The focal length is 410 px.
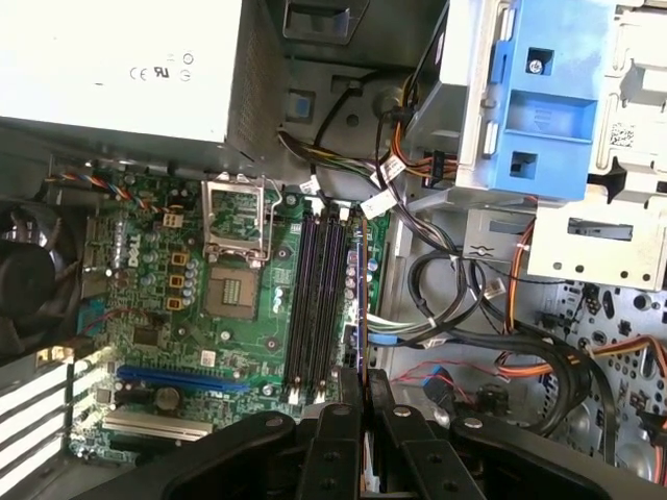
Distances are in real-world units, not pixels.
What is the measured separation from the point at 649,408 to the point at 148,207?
36.7cm

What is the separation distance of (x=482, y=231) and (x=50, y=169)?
0.303m

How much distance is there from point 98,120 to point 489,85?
17.8 centimetres

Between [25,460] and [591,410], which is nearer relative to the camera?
[591,410]

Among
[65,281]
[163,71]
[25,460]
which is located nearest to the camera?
[163,71]

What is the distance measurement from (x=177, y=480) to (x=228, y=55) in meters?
0.171

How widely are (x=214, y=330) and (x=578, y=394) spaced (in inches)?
10.47

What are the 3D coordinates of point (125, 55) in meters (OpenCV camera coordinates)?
(-0.095, -0.091, 0.186)

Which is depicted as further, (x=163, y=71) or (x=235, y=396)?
(x=235, y=396)

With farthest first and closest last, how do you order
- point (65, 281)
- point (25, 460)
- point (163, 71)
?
point (25, 460) → point (65, 281) → point (163, 71)

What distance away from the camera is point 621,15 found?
0.594 feet

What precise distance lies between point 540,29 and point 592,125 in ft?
0.150

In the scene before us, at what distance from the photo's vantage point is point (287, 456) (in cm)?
10.1

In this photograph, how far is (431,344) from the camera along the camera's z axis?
1.089ft

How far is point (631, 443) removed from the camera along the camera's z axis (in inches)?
9.44

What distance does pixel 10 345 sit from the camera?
0.768 ft

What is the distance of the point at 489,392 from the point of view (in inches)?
12.81

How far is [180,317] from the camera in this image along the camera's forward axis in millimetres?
339

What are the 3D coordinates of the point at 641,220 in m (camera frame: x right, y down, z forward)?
(0.138, -0.015, 0.183)

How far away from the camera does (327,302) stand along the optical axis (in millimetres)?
329

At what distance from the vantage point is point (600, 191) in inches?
7.19

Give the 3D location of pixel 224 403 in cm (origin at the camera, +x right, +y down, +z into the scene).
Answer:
(-9.2, 12.5, 34.3)

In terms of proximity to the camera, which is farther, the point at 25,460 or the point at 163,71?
the point at 25,460
